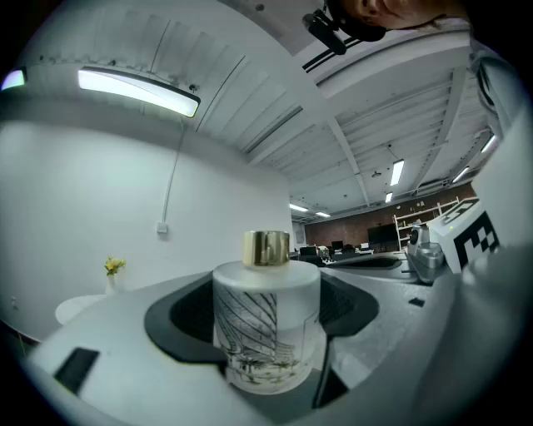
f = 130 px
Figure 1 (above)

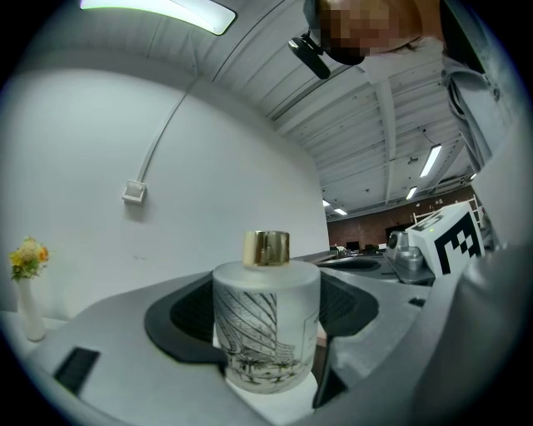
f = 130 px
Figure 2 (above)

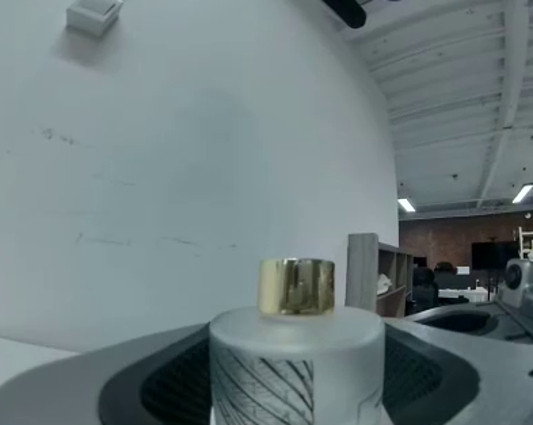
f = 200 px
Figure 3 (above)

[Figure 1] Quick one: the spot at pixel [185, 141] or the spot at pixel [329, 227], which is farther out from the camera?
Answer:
the spot at pixel [329, 227]
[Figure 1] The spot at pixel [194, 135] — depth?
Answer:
around 1.32 meters
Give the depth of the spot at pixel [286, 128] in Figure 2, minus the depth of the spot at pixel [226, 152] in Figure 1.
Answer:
-0.30 meters
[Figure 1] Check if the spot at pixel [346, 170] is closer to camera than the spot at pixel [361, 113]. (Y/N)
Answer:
N
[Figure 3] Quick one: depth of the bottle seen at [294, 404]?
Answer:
around 0.05 meters
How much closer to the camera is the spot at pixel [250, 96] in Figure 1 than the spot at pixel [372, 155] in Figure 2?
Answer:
0.84 meters
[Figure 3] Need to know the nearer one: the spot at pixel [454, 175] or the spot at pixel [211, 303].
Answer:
the spot at pixel [211, 303]
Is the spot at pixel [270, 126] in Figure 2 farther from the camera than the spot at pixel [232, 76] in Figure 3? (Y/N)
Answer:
Y
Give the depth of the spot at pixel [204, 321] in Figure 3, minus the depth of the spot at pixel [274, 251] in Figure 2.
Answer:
0.30 meters
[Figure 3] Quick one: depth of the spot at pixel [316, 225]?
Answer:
around 0.65 meters
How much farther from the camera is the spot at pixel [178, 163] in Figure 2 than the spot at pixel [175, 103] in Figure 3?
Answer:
0.17 meters
